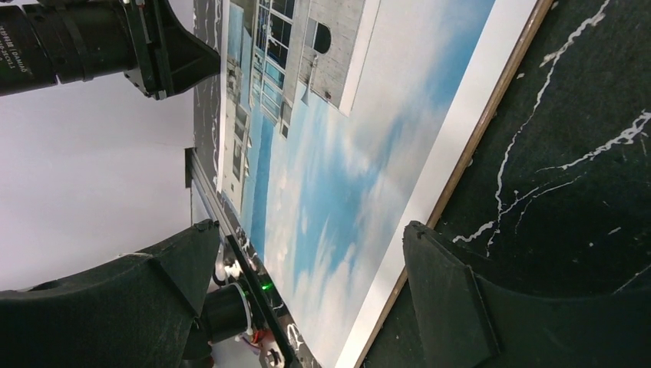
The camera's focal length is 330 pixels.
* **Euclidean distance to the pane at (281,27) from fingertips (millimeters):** 172
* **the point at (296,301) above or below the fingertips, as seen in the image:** below
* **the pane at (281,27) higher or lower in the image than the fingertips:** higher
